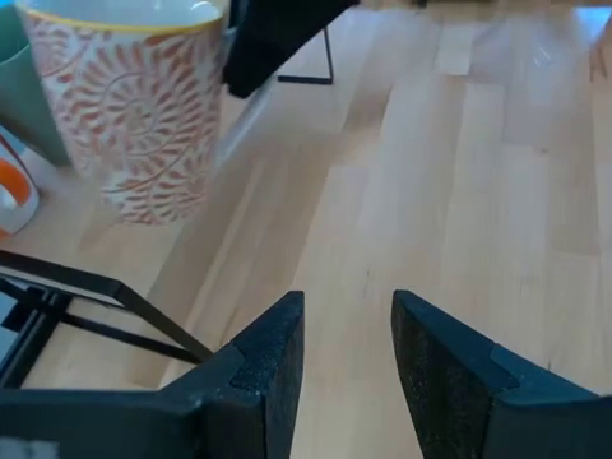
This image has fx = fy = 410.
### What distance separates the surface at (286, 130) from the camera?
54.7 centimetres

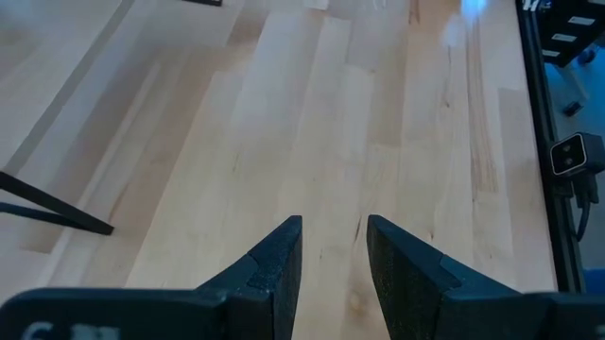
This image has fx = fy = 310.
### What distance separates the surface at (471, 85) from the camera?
47.0 centimetres

